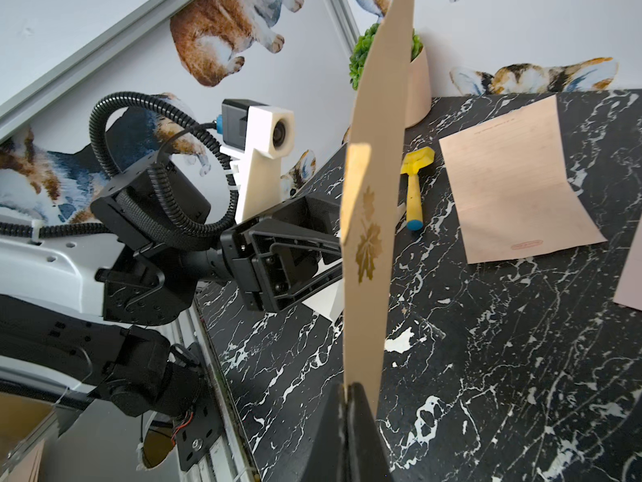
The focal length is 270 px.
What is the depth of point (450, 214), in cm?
42.7
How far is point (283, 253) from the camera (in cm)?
19.5
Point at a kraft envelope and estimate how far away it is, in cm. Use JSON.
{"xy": [522, 214], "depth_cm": 36.7}
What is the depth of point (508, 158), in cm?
37.2
